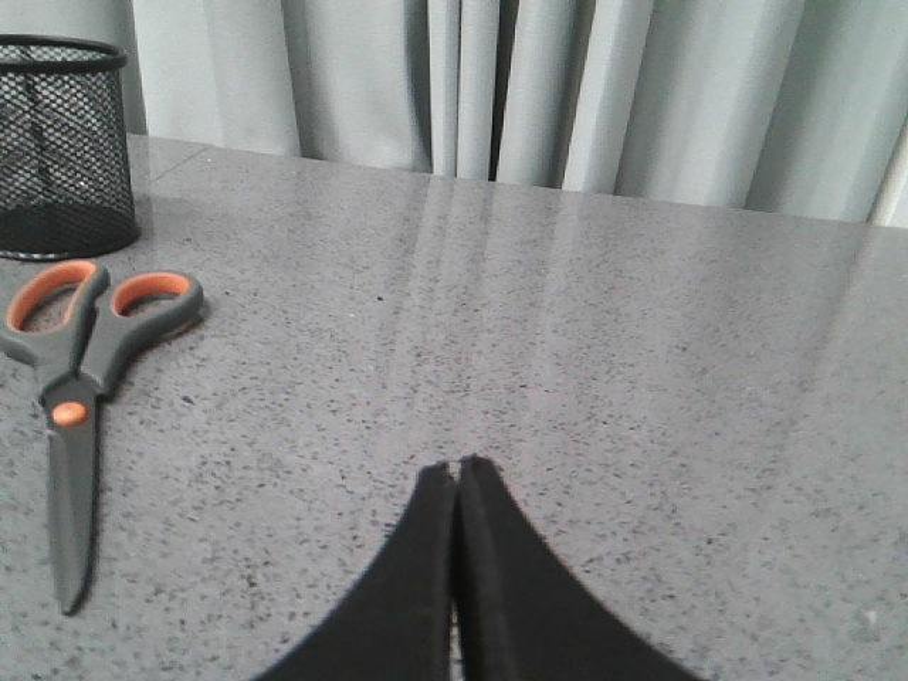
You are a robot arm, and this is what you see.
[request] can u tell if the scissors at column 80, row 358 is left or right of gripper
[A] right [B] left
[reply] [B]
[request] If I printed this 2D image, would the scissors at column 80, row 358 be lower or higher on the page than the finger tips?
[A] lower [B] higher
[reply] [B]
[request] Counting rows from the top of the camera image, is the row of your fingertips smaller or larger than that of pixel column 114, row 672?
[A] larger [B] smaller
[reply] [B]
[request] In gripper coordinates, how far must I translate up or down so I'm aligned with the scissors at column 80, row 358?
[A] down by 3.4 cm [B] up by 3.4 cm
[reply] [A]
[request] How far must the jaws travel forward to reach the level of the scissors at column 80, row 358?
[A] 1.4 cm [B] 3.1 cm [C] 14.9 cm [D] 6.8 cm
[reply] [C]
